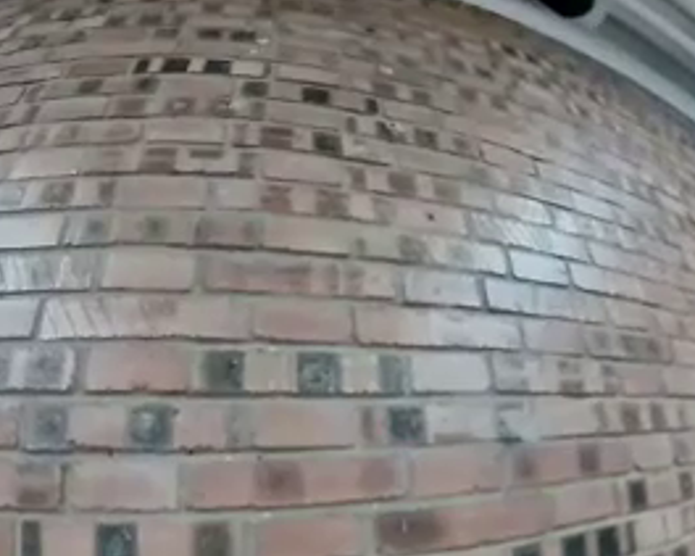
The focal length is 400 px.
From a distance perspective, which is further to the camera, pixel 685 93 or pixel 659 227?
pixel 685 93

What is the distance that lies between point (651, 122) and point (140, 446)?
150.2cm

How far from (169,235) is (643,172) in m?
1.028

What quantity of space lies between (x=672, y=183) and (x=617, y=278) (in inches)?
21.35

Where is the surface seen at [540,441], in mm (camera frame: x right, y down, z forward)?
(243, 191, 427)

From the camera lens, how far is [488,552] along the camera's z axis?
34.2 cm

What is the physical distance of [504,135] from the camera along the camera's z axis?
0.737m

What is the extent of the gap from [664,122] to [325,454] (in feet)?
4.875

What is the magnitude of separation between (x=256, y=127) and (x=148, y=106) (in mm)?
167

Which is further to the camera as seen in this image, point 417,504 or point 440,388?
point 440,388

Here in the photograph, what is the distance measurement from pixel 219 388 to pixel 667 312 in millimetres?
769

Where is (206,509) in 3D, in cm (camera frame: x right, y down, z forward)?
(-13.8, 21.0, 31.7)

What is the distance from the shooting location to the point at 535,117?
817 mm

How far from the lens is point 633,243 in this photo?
692 mm

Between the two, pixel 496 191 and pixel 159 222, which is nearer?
pixel 159 222

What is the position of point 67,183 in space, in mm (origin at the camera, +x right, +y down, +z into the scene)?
(-360, -143, 481)

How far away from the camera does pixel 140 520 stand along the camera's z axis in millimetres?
298

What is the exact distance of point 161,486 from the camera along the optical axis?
1.049 feet

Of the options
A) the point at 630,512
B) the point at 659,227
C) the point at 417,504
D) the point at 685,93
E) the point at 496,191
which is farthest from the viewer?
the point at 685,93

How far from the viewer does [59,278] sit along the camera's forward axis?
1.346 ft

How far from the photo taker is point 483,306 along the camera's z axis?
513 millimetres

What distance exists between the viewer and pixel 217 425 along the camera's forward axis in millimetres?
362

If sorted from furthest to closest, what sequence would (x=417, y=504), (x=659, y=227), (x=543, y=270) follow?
(x=659, y=227) → (x=543, y=270) → (x=417, y=504)
